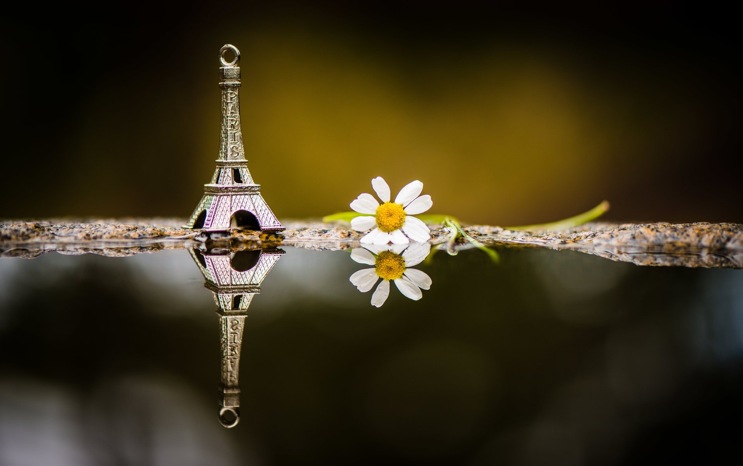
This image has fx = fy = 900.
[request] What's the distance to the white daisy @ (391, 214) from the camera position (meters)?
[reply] 0.205 meters
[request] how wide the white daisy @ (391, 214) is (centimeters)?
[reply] 1.8 centimeters
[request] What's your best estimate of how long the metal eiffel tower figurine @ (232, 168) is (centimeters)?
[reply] 4.6 centimeters
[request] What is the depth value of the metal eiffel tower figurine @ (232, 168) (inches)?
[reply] 8.9 inches
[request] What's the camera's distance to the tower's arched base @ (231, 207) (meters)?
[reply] 0.223 meters
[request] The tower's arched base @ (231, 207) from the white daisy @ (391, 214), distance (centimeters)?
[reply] 4.3 centimeters
